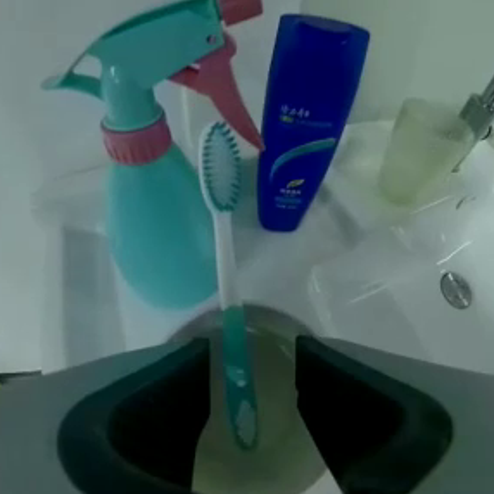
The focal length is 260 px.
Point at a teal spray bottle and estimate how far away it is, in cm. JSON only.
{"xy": [151, 196], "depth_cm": 12.4}
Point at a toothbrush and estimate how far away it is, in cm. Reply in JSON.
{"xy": [225, 273], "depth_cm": 10.5}
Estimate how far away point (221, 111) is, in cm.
10.6
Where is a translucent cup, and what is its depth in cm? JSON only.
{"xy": [424, 152], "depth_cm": 21.0}
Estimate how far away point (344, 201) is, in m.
0.266
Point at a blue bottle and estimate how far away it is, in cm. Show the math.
Pixel: (303, 126)
Endpoints: (263, 117), (341, 133)
Size in the image = sqrt((341 - 263)**2 + (133 - 117)**2) = 80 px
Real size ~ 5.2 cm
Depth = focal length * real size / size in the image = 260 * 5.2 / 80 = 16.9 cm
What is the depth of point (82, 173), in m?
0.213
